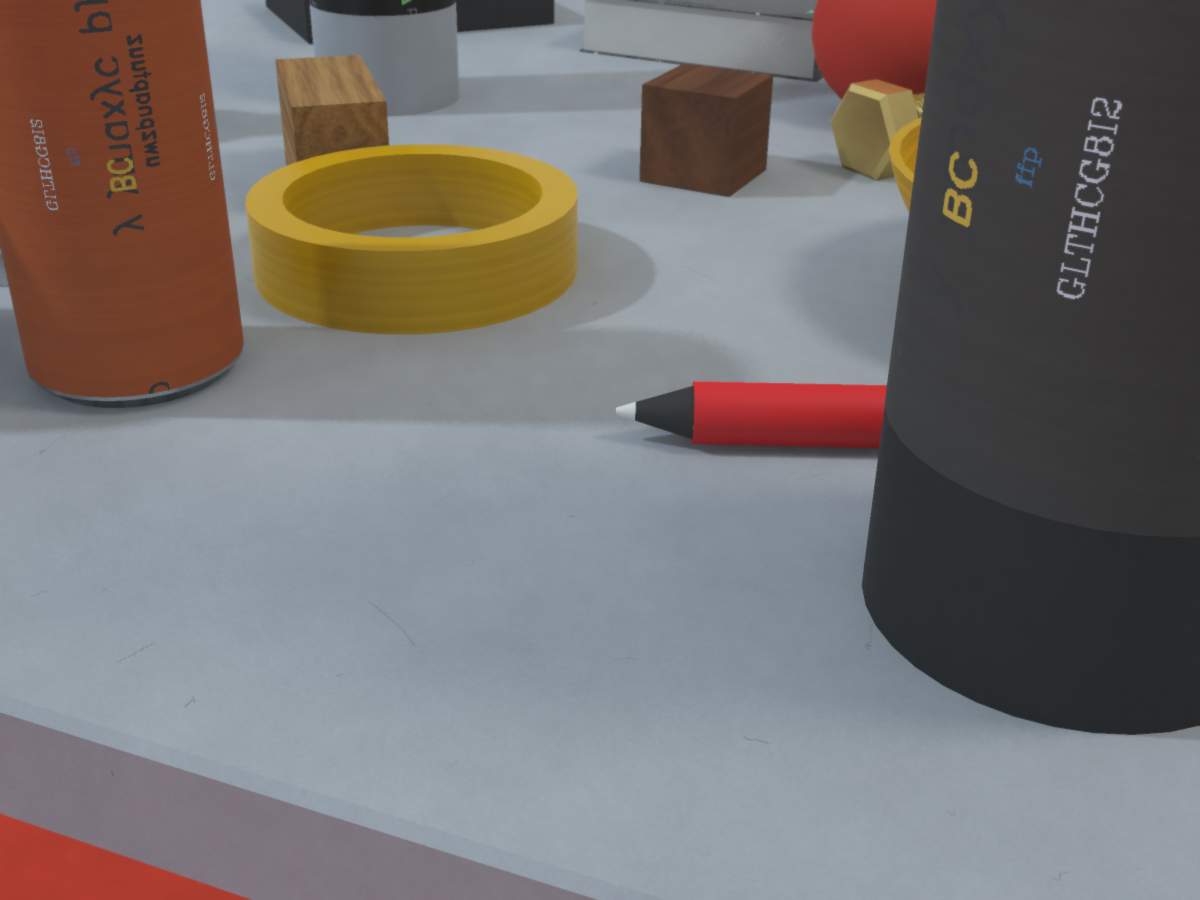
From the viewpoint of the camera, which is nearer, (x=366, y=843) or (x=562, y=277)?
(x=366, y=843)

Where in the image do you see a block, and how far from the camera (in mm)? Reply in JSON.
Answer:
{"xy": [705, 128], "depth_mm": 466}

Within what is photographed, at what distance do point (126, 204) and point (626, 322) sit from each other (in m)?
0.14

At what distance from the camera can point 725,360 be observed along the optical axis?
14.09 inches

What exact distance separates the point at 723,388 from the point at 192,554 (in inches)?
4.79

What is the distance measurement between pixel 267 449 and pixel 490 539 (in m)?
0.07

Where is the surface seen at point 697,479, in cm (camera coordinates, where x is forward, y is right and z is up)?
(30.4, 2.2, -0.7)

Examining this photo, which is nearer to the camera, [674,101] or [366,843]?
[366,843]

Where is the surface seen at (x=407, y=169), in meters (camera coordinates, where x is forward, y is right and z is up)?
(0.435, -0.062, 0.090)

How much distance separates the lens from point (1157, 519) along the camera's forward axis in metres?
0.21

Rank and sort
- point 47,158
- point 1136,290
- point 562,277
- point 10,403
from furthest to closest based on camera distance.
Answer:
1. point 562,277
2. point 10,403
3. point 47,158
4. point 1136,290

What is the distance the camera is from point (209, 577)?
0.879 feet

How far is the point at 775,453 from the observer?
31.4cm

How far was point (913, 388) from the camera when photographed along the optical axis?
230mm

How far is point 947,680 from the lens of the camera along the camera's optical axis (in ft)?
0.79

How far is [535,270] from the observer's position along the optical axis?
1.243ft

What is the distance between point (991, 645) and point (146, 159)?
20.6 cm

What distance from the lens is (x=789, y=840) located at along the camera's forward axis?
0.21 m
